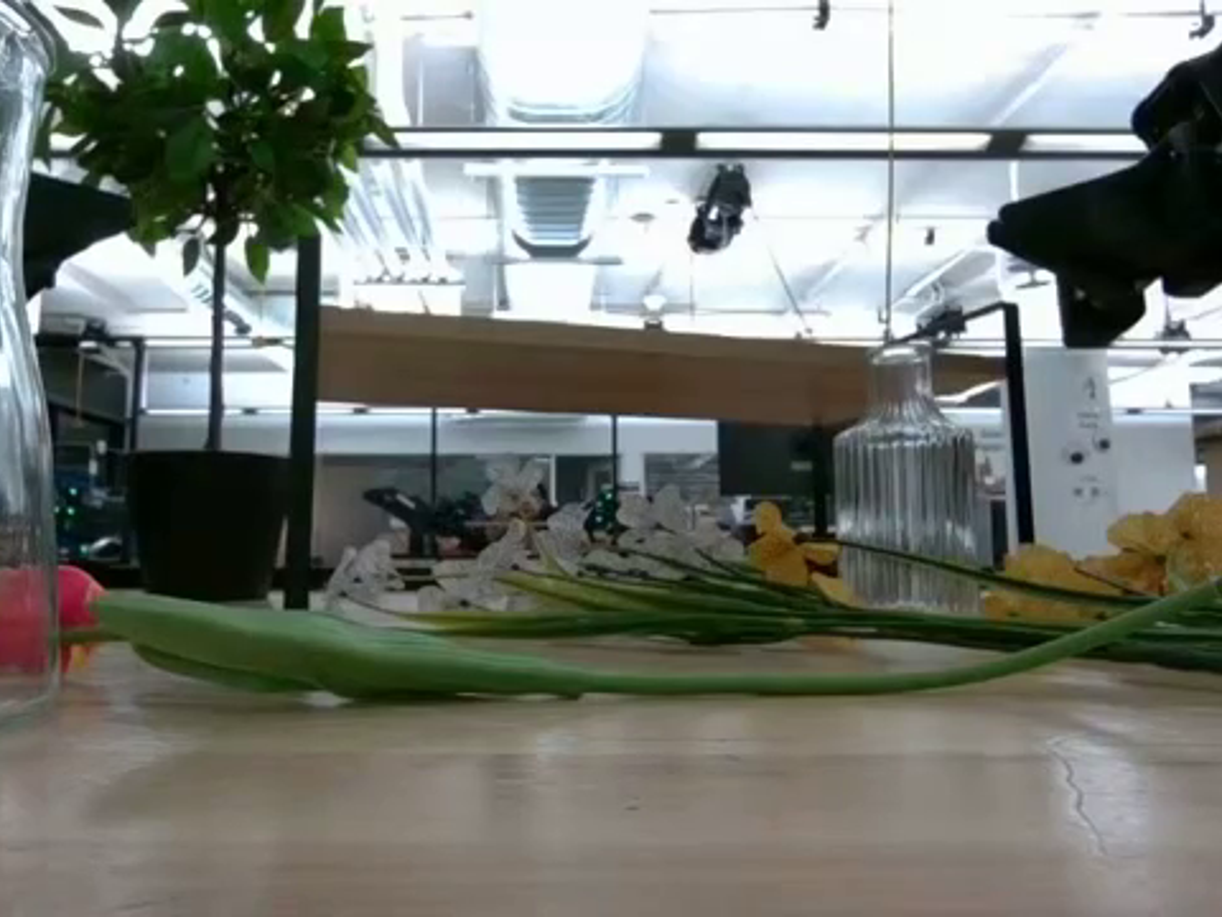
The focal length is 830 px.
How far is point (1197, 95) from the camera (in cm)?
39.7
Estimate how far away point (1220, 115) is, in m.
0.39
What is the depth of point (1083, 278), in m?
0.41
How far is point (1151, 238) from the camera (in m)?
0.37
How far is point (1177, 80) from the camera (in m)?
0.41
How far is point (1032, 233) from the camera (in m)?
0.40
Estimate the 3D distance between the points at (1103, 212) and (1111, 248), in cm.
1.7
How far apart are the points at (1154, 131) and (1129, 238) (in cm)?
10.1
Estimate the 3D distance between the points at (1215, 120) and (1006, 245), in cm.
10.5
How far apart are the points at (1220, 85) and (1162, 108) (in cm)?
3.1
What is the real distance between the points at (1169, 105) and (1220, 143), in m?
0.03
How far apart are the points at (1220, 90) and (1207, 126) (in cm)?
1.6
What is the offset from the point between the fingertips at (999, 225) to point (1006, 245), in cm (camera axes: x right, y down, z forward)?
0.7, 0.9, 0.5
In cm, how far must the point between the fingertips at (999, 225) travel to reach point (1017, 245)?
1.4
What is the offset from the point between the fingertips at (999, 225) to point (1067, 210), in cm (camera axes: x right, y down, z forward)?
2.2, -0.2, -1.8
